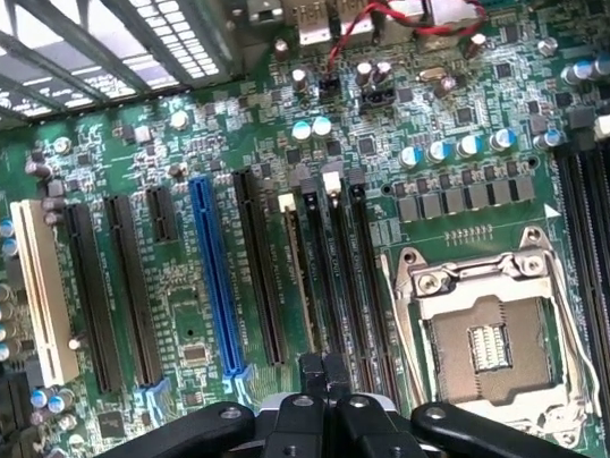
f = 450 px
Question: please estimate depth for the spot at [511, 244]
Answer in meters. Format: JSON
Answer: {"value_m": 0.204}

Question: Depth of the ram at [299, 281] from the viewer (meters)? Format: JSON
Answer: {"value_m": 0.203}

Question: What is the depth value of the spot at [608, 308] (meters)? Format: JSON
Answer: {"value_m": 0.202}

Question: quick q: the spot at [280, 11] under 0.1 meters from the cam? Format: JSON
Answer: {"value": false}

Question: camera to the spot at [277, 340] distance pls
Answer in meters. Format: JSON
Answer: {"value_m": 0.197}

Question: How far is the spot at [567, 174] from me, looking through this camera (meters)? Format: JSON
Answer: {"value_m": 0.199}

